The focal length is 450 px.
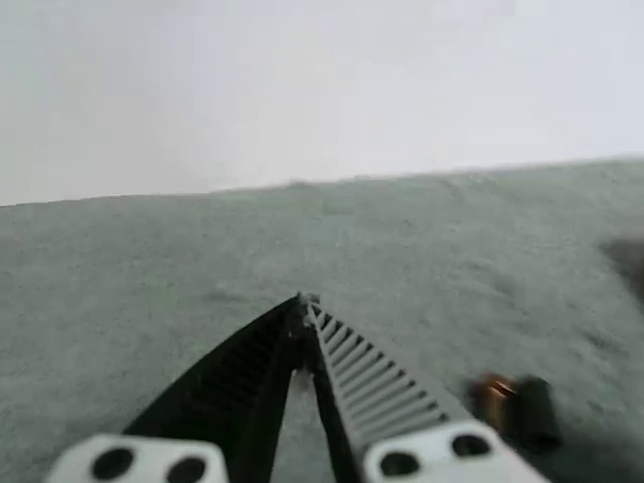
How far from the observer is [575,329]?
0.27 m

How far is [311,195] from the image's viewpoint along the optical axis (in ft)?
1.36

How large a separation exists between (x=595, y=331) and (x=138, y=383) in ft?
0.86

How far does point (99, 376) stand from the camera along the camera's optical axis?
0.26 m

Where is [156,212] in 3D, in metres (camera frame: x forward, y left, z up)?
(0.402, 0.145, 0.028)

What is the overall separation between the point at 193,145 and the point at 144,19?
0.11 metres

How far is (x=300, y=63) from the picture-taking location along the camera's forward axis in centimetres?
40.0

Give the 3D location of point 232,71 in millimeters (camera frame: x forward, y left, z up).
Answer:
(402, 78, 152)

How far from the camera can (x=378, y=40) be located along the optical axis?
0.39 m

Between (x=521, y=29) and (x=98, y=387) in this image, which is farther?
(x=521, y=29)

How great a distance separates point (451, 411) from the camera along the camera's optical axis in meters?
0.09

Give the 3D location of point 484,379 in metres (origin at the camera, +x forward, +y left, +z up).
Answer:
(0.239, -0.086, -0.071)

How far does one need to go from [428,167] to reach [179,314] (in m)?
0.27

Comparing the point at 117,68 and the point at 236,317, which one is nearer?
the point at 236,317

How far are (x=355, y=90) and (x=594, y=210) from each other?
0.738 ft

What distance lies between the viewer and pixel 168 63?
1.302 ft

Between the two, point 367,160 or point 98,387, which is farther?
point 367,160

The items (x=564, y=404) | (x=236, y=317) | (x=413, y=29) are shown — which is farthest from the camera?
(x=413, y=29)

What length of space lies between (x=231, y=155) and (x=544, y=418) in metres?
0.35

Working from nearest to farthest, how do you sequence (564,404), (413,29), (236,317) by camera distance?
(564,404) → (236,317) → (413,29)

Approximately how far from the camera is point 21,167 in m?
0.45

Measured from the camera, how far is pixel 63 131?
428mm

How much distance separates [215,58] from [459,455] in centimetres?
39.2
